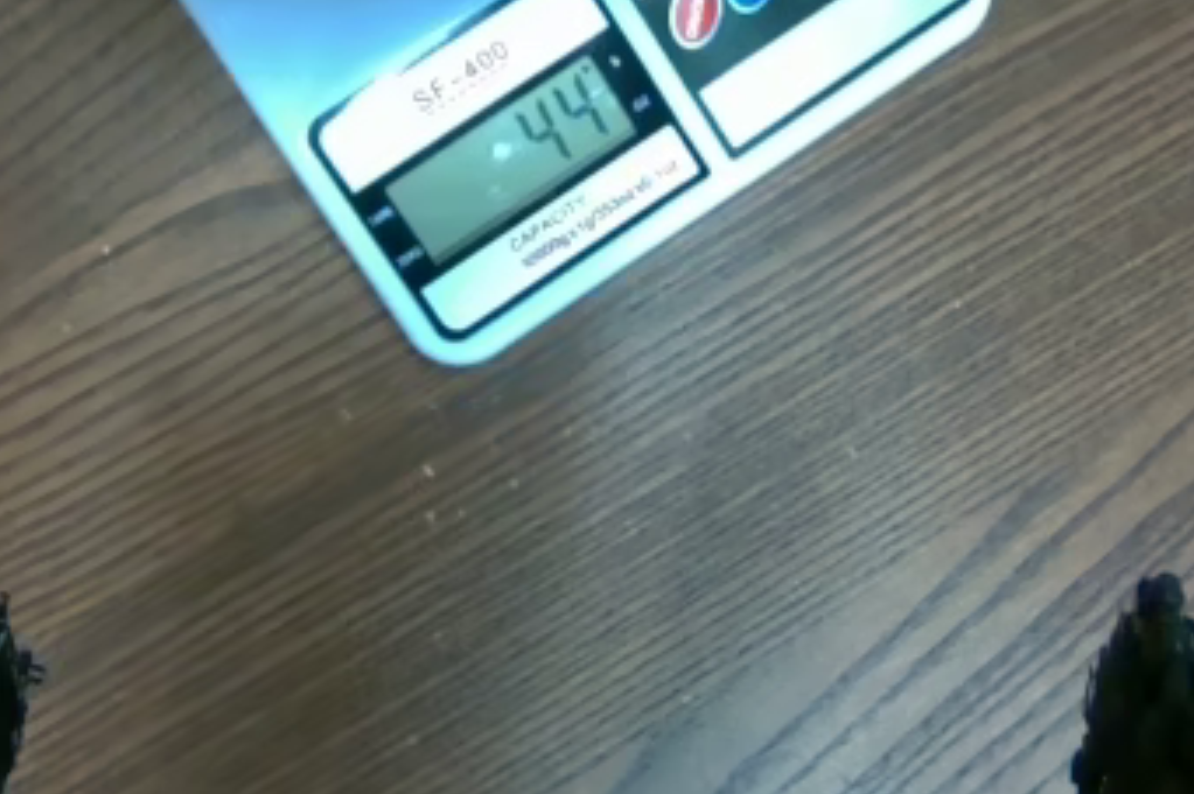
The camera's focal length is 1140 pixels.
Tell me the distance from the camera to the display at pixel 544,138.
246mm.
Tell me if the display at pixel 544,138 would slide into a 50mm opening without touching the sides.
Yes.
Need to know how long the display at pixel 544,138 is before moving on.
53mm.
How far off is the white scale from whoever took this picture?
241mm.
